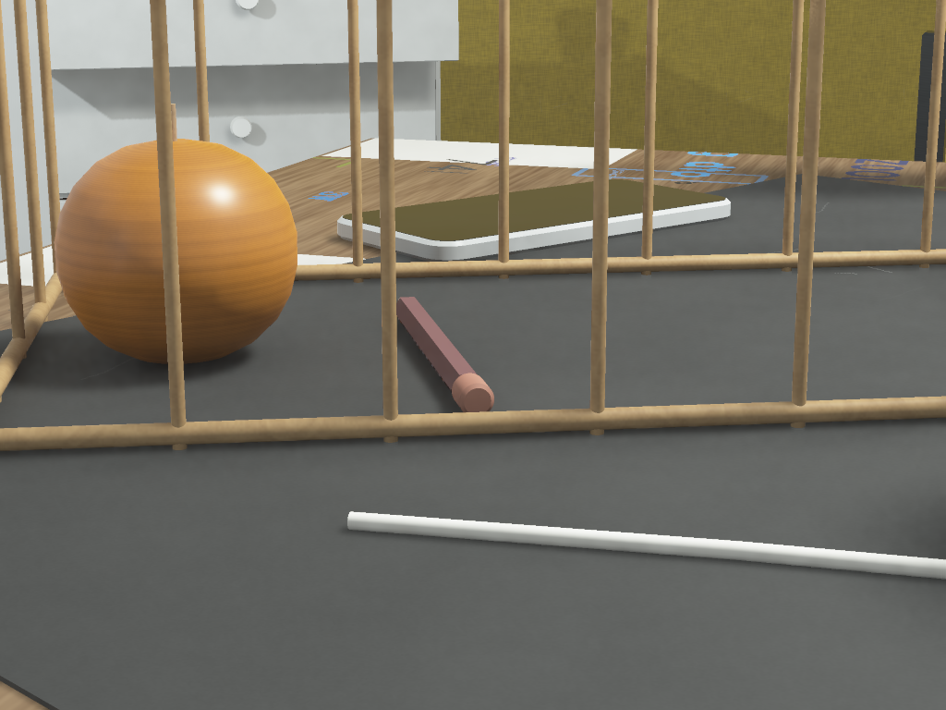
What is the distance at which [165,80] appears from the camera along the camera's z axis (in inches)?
14.96

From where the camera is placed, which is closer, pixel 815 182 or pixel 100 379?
pixel 815 182

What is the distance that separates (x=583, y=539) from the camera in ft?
1.108

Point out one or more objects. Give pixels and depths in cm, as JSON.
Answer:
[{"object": "phone", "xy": [533, 220], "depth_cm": 65.0}]

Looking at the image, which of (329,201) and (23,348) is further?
(329,201)

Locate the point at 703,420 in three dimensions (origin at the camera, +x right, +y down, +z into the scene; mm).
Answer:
(56, 16, 413)

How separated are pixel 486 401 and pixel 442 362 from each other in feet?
0.102

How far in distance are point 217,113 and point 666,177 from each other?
1444mm

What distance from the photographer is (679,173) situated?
826 mm

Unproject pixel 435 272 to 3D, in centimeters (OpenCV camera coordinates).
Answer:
(-1.3, -2.8, 58.2)

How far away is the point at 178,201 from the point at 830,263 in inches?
10.00

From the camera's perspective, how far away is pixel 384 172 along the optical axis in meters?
0.390

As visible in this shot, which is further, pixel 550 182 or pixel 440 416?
pixel 550 182

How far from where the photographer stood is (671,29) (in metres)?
3.416

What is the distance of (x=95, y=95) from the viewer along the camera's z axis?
84.16 inches

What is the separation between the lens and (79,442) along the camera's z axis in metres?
0.398

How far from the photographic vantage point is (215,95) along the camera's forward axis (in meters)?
2.171

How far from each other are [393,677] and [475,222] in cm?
37.9
